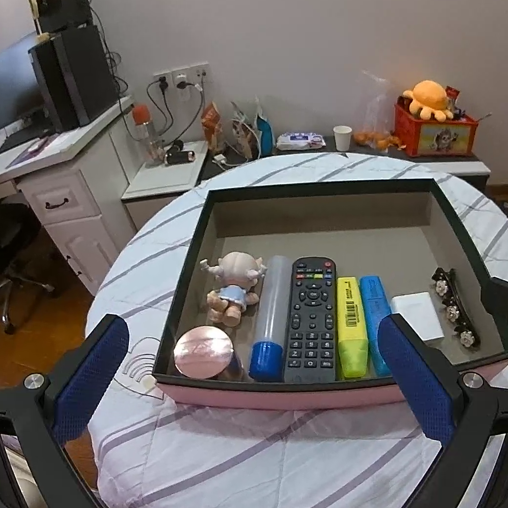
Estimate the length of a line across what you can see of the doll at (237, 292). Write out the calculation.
Real size: about 6.5 cm
Edge pixels: (231, 252), (241, 316)
Apparent size = sqrt((241 - 231)^2 + (316 - 252)^2) = 65 px
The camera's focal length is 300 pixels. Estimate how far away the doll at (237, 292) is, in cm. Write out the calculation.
Depth = focal length * real size / apparent size = 300 * 6.5 / 65 = 30.0 cm
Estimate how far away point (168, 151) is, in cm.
118.9
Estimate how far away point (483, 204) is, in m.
0.349
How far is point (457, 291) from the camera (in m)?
0.256
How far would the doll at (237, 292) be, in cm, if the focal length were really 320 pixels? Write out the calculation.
Depth = focal length * real size / apparent size = 320 * 6.5 / 65 = 32.0 cm
